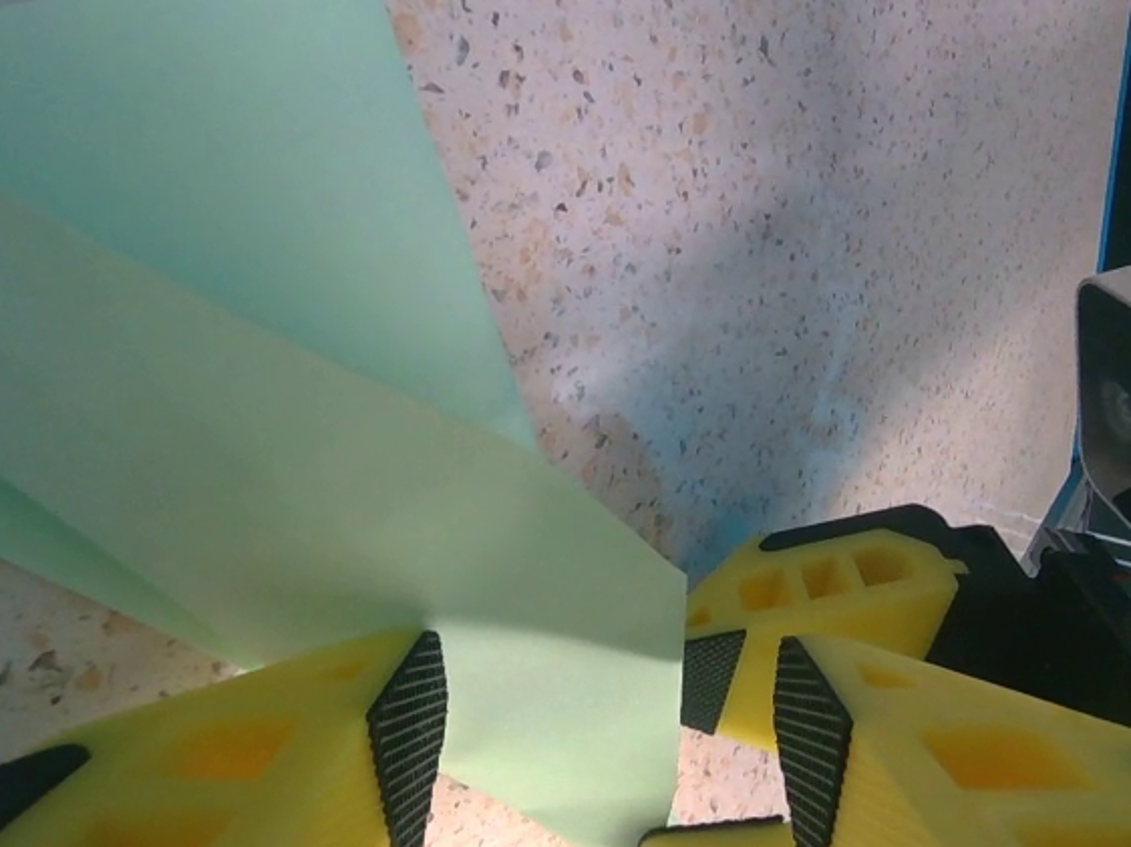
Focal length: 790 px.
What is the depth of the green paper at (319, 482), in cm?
9.3
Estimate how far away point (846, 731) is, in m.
0.069
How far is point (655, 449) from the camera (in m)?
0.155
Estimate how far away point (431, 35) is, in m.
0.101
